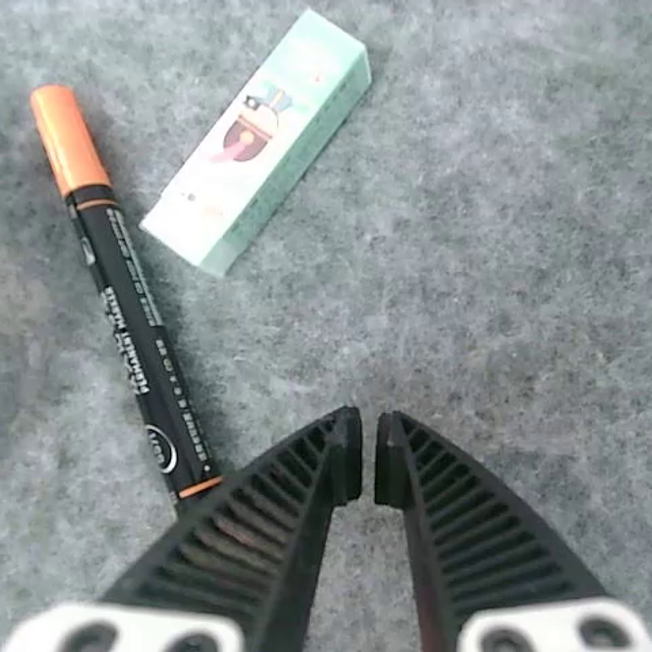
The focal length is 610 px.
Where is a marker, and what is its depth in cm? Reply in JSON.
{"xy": [132, 326], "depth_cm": 13.7}
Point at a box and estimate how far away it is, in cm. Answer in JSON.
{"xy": [254, 141], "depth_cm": 13.5}
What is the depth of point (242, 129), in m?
0.136
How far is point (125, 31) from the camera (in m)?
0.157
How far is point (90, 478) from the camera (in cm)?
14.0
